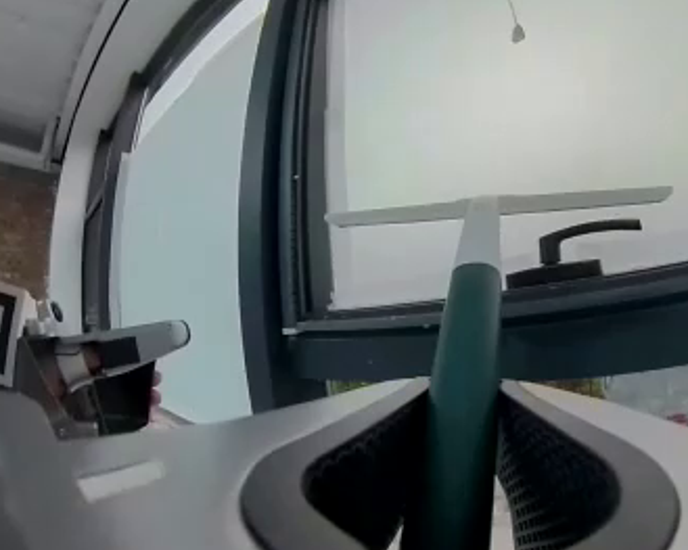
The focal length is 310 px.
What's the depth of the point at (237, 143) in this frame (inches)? about 31.9 inches
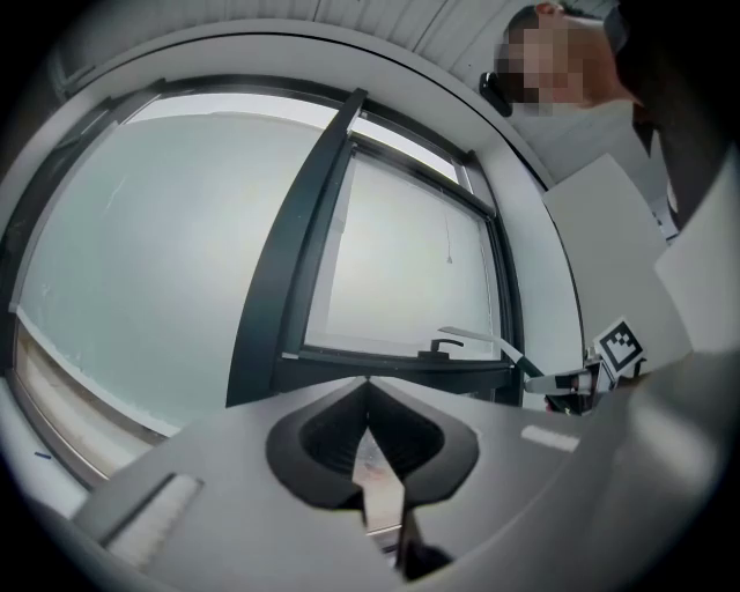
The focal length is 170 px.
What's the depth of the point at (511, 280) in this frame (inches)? about 26.4 inches
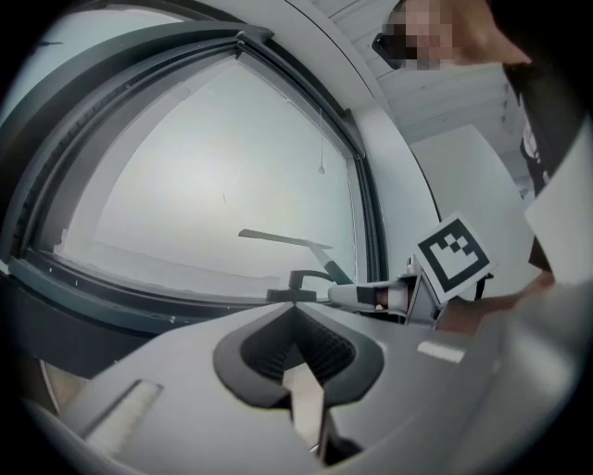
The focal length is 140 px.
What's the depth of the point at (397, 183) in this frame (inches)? about 22.5 inches
